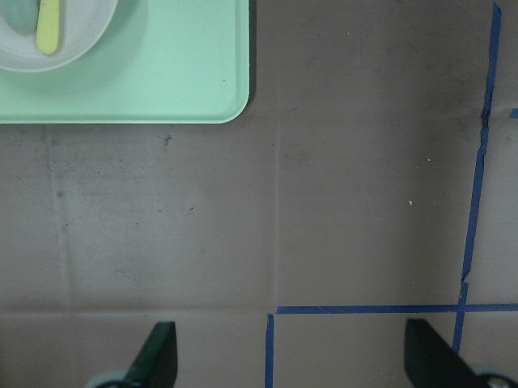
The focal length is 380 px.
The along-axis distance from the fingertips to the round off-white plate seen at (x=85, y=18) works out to 238 mm.
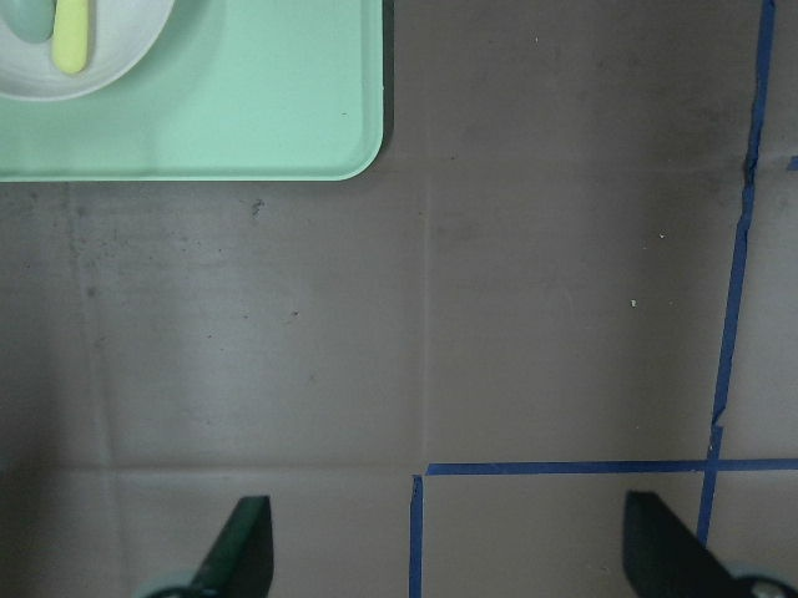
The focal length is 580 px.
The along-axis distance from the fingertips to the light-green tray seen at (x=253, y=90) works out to 245 mm.
